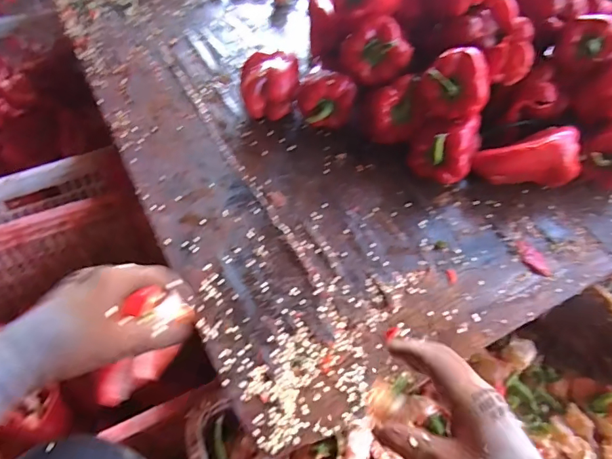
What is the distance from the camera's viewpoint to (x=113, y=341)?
1.067 ft

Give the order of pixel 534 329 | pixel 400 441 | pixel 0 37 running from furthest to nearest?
pixel 0 37 → pixel 534 329 → pixel 400 441

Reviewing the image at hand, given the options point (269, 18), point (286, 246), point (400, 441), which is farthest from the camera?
point (269, 18)

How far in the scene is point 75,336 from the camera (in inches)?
12.15

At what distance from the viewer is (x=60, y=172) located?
2.371 ft

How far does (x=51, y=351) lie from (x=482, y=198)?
53.7 cm

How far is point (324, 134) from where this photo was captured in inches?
26.54

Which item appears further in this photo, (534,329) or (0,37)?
(0,37)

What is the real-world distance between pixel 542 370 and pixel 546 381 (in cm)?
1.5

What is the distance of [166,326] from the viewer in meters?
0.355

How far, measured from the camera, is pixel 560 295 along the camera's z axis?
1.784 feet

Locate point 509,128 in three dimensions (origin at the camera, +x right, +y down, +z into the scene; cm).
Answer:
(29.5, -14.7, 66.8)

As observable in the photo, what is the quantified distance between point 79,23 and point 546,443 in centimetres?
99.6

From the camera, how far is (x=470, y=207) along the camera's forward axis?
0.608 m

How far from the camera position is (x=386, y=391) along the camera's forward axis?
387 millimetres

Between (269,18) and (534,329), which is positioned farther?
(269,18)

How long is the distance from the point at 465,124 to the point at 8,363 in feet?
1.799

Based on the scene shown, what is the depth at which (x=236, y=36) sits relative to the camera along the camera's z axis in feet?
2.697

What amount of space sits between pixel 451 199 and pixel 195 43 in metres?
0.521

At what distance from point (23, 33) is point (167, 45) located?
484 millimetres

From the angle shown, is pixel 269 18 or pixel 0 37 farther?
pixel 0 37

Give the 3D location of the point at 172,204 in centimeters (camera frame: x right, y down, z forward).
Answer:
(-17.7, -3.3, 59.4)

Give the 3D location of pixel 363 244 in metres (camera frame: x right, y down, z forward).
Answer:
(0.071, 0.018, 0.566)
